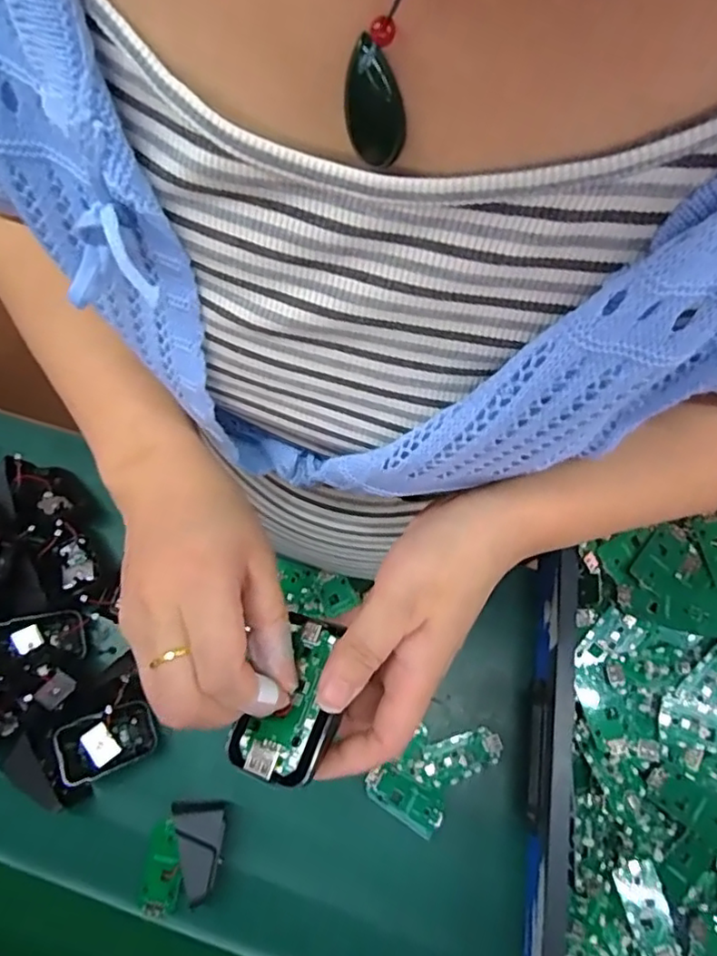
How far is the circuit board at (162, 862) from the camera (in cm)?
46.4
